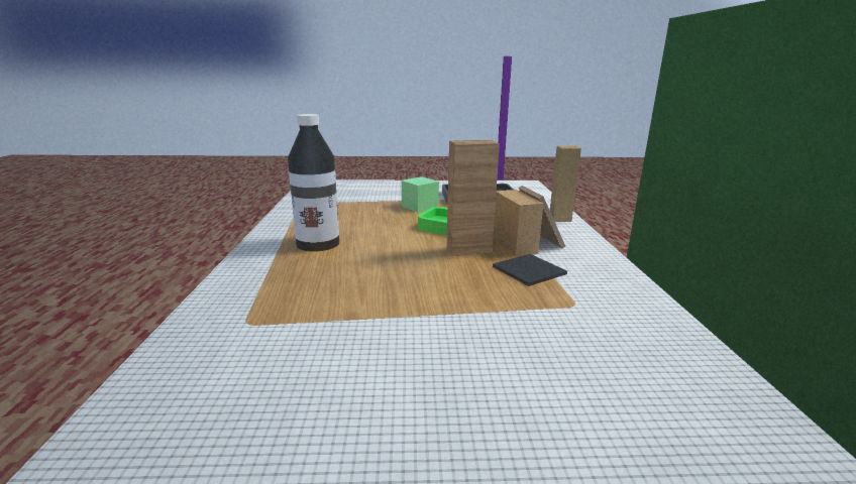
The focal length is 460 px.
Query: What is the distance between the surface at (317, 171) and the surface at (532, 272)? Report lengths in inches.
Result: 13 inches
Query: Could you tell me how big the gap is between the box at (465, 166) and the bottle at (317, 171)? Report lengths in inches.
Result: 7 inches
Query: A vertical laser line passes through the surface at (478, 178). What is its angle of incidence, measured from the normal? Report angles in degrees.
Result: 90°
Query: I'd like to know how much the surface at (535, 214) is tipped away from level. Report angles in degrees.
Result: 90°
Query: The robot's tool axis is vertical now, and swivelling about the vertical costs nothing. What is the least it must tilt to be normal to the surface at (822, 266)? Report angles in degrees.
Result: 90°
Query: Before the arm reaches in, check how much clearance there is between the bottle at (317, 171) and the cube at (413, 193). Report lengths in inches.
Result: 8 inches
